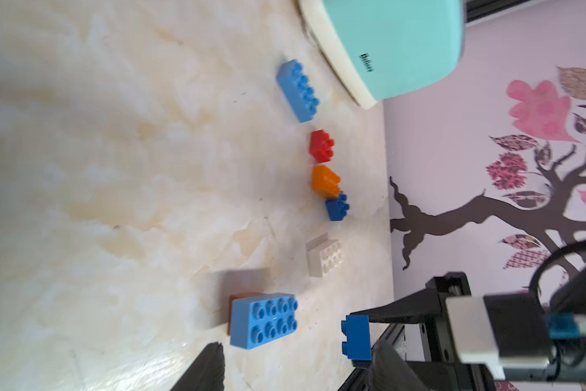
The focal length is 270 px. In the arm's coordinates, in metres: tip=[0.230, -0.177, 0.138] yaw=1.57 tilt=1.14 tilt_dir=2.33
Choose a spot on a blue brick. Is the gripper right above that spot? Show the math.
Blue brick: pixel (293, 82)
Spot straight below the gripper: (117, 322)
Offset right in the image: about 0.150 m
Offset up in the image: about 0.222 m
Image right, in the arm's axes = (cos(yaw), sin(yaw)) = (cos(1.57), sin(1.57)) = (0.001, 1.000)
Image up, in the arm's axes = (-sin(yaw), cos(yaw)) = (-1.000, 0.001)
Move = offset right * image right + offset up * image up = 0.150 * (0.001, 1.000) + 0.222 * (-1.000, 0.001) = (-0.222, 0.150) m
Target = tip + move = (0.230, -0.177) + (-0.222, 0.150) = (0.008, -0.027) m
Length of the move = sqrt((-0.222)^2 + 0.150^2) = 0.268 m
Lined up (within 0.02 m)? 0.268 >= 0.02, so no
